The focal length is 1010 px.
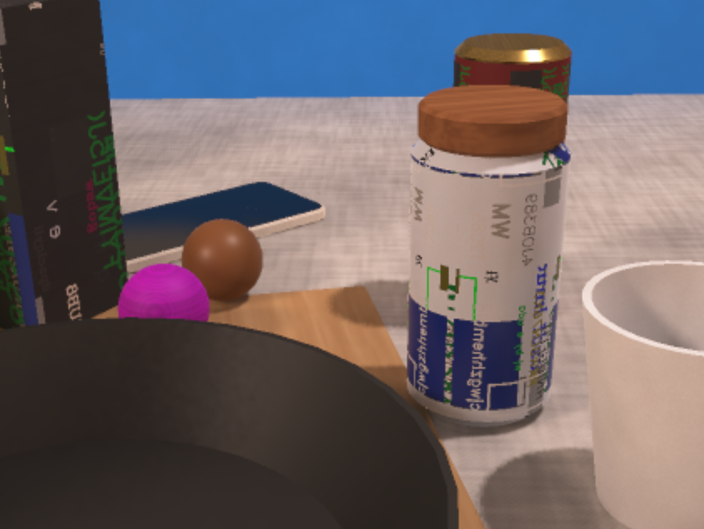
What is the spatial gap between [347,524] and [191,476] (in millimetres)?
67

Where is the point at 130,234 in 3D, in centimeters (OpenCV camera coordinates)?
(-13.2, -1.8, 60.3)

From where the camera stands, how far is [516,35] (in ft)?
1.60

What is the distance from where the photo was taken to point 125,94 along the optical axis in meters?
0.96

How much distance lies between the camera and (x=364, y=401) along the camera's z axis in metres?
0.36

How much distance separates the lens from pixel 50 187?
472mm

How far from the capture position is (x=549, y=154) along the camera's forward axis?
1.243 feet

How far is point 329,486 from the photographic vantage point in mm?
360

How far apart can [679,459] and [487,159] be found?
12.2 cm

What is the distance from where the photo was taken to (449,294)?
0.39m

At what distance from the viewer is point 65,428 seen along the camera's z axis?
1.303ft

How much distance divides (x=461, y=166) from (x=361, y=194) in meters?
0.32

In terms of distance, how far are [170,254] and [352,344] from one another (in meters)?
0.15

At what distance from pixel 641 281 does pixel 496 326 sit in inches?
2.19

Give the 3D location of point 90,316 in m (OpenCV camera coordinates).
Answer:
(-0.133, 0.026, 0.512)

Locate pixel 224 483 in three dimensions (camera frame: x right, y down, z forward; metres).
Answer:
(-0.047, 0.081, 0.372)

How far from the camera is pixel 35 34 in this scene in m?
0.45
